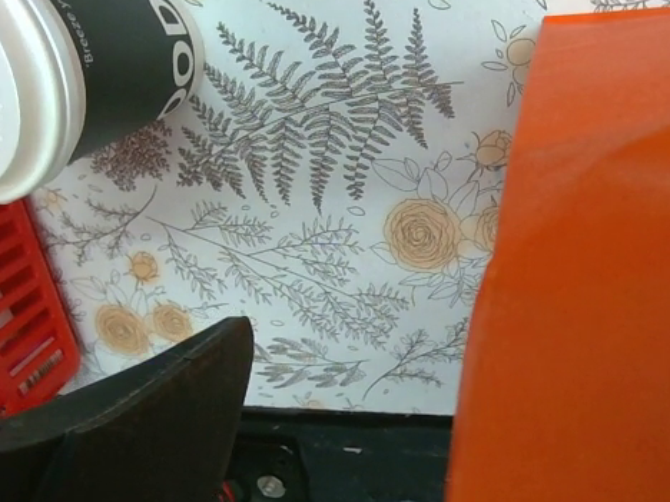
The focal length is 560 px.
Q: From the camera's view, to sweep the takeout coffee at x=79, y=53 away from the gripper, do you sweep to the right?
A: no
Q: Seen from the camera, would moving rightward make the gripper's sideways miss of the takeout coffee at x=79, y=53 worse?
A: yes
